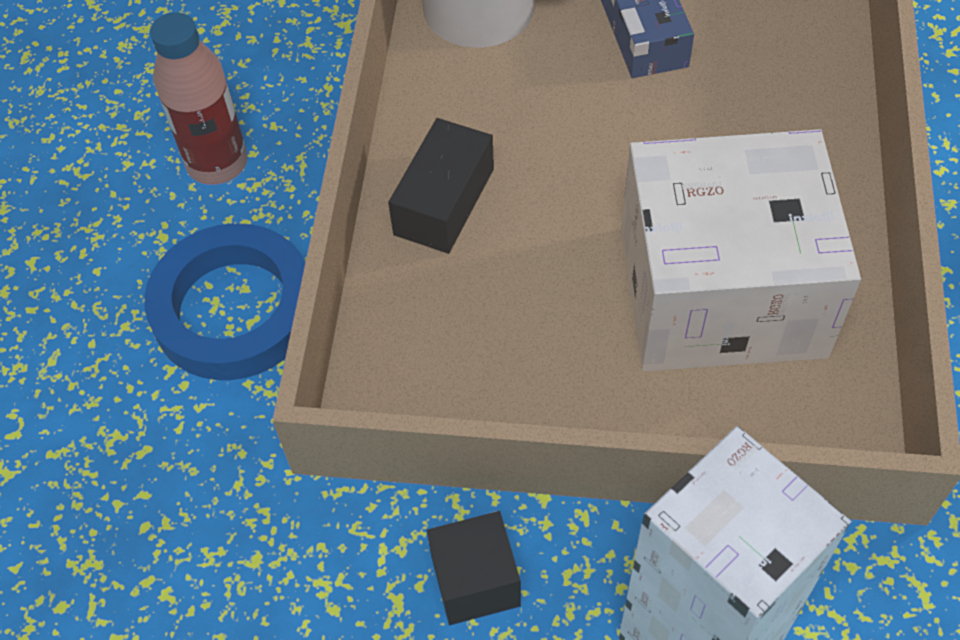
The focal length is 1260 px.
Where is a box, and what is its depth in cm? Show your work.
Position in the image: (442, 185)
Opposite edges: (411, 241), (471, 128)
Size in the image = √((471 − 411)² + (241 − 128)²) = 128 px
Real size ≈ 9.2 cm
Distance from the camera = focal length × real size ÷ size in the image = 1260 × 9.2 ÷ 128 = 90.6 cm
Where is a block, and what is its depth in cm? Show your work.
Position in the image: (474, 567)
Opposite edges: (463, 520), (487, 615)
Size in the image = √((487 − 463)² + (615 − 520)²) = 98 px
Real size ≈ 6.0 cm
Distance from the camera = focal length × real size ÷ size in the image = 1260 × 6.0 ÷ 98 = 77.1 cm
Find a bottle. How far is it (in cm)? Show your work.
Position in the image: (196, 101)
Opposite edges: (163, 108), (227, 88)
Size in the image = √((227 − 163)² + (108 − 88)²) = 67 px
Real size ≈ 4.6 cm
Distance from the camera = focal length × real size ÷ size in the image = 1260 × 4.6 ÷ 67 = 86.5 cm
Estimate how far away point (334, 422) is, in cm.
74.6
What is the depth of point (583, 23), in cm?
100.7
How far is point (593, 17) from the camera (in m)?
1.010
